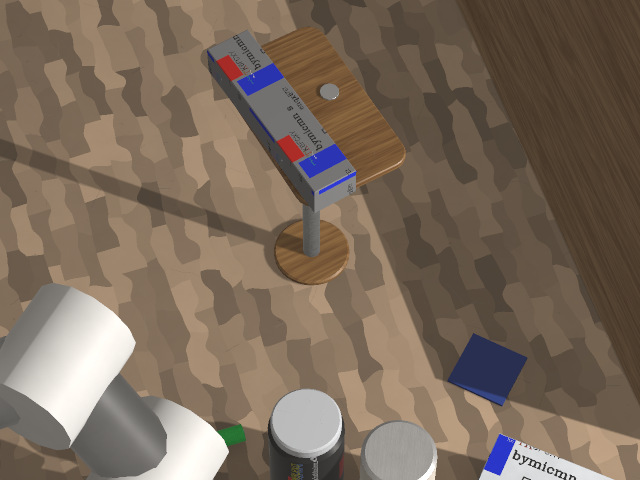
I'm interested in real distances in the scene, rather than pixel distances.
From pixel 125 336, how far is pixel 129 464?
0.409ft

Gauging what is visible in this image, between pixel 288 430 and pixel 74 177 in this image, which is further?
pixel 74 177

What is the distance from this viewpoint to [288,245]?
7.078ft

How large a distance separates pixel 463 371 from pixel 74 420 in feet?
1.649

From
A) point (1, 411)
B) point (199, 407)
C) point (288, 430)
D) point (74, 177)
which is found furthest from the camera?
point (74, 177)

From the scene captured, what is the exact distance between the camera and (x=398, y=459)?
191.3cm

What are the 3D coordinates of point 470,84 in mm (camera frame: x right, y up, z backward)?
(173, 178, -2279)

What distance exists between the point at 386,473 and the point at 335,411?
0.253 feet

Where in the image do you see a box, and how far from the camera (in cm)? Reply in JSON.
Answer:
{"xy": [282, 121], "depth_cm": 188.1}

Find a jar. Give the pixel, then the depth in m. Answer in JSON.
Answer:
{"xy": [306, 437], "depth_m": 1.892}

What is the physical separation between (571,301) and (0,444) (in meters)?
0.622

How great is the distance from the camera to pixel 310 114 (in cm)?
188.6

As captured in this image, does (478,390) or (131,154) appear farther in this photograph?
(131,154)

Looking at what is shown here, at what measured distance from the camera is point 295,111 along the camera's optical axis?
188.7 centimetres

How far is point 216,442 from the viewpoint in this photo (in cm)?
186.5

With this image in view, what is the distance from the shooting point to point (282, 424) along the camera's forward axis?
74.76 inches

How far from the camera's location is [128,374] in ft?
6.840

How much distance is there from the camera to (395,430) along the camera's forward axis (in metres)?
1.929

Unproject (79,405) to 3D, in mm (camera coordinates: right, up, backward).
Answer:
(-210, -145, -1738)
